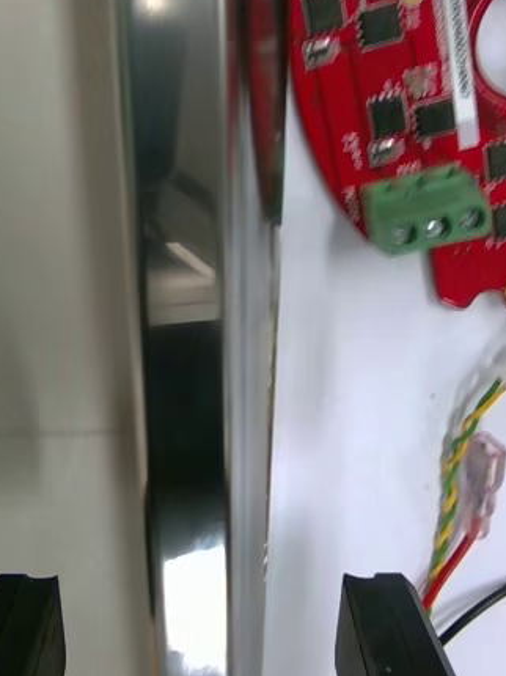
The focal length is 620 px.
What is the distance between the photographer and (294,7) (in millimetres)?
90

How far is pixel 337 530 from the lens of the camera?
0.457 feet

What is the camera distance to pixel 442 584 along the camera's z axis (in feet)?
0.50

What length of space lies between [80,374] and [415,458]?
7.2 centimetres

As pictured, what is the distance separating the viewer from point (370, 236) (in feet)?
0.35

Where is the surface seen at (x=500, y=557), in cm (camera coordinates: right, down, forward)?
(5.8, 5.1, 15.5)

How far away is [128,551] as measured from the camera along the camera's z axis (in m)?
0.13

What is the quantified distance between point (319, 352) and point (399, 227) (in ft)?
0.10

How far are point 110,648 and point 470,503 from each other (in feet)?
0.28

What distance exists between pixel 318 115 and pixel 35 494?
8.5 centimetres

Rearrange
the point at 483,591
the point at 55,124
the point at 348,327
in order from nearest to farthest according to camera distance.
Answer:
the point at 55,124
the point at 348,327
the point at 483,591

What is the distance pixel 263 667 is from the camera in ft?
0.49

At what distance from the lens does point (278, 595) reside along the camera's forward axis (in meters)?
0.14

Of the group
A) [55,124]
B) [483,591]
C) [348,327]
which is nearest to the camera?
[55,124]

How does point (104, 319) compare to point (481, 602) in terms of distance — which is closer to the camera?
point (104, 319)

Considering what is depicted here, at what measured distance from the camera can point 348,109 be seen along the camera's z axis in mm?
99

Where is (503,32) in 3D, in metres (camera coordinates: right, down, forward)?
(0.041, -0.050, 0.102)

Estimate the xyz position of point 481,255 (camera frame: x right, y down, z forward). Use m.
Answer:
(0.041, -0.015, 0.115)

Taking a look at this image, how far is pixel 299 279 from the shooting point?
0.11 metres

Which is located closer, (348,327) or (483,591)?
(348,327)

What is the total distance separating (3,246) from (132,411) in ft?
0.12
